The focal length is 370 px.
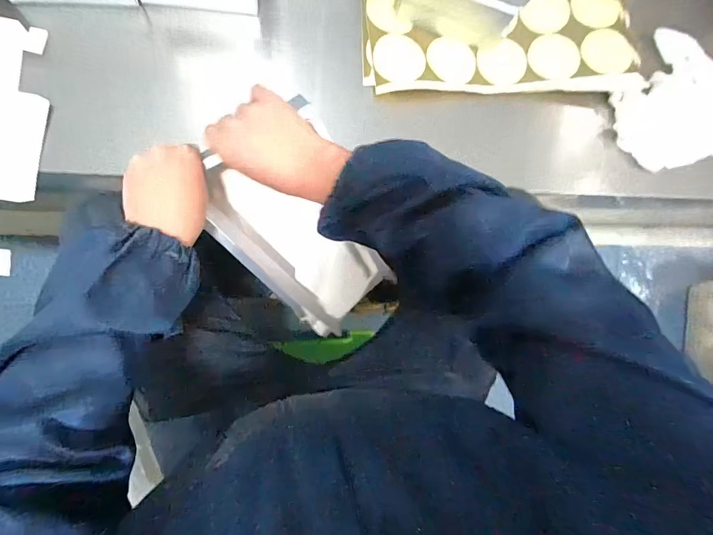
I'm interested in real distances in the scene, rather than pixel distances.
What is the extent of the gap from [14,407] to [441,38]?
0.658 metres

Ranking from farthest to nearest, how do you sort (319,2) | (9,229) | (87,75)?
(319,2) > (87,75) > (9,229)

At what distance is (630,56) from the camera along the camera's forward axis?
0.600 meters

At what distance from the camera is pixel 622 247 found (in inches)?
41.63

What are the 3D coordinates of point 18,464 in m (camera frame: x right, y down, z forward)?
(-0.208, 0.120, 0.223)

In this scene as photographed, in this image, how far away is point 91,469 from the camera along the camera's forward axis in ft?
0.831

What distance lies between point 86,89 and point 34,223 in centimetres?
21.4

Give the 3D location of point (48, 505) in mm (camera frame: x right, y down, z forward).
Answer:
(-194, 148, 230)

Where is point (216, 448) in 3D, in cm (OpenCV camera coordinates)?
(-12.2, 15.5, 32.1)

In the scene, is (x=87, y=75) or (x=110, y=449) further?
(x=87, y=75)

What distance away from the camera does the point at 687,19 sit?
3.083 feet

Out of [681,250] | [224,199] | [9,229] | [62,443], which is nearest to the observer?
[62,443]

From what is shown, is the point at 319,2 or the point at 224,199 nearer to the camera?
the point at 224,199

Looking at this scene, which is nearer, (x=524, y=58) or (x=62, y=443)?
(x=62, y=443)

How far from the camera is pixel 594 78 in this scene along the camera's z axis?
0.585 metres

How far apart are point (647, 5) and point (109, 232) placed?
1.419 m

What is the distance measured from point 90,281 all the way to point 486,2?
578mm

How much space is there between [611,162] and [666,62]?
20.5cm

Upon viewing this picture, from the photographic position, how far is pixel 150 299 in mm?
276

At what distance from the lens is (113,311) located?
25.7 cm

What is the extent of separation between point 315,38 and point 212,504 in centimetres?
61.8

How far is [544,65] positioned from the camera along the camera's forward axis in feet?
1.920

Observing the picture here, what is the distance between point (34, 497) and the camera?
0.737 ft
